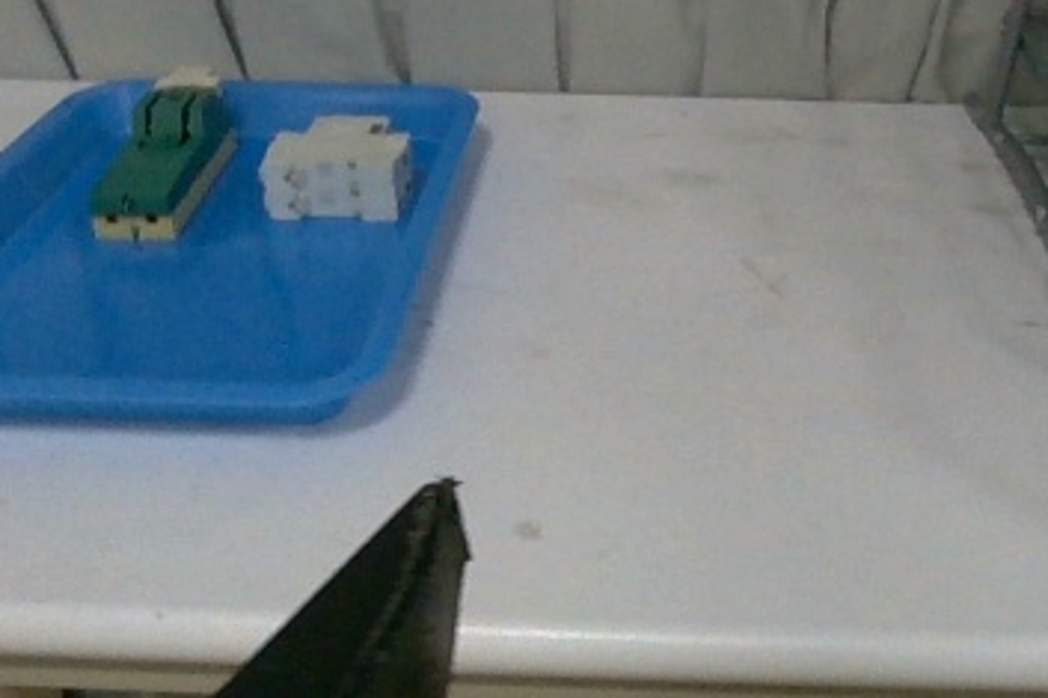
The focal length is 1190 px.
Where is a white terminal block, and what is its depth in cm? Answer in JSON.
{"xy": [351, 164], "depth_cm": 64.4}
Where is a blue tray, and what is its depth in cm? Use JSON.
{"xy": [1, 310], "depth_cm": 58.3}
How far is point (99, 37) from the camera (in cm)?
76.5
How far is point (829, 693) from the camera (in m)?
0.414
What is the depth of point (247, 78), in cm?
78.2
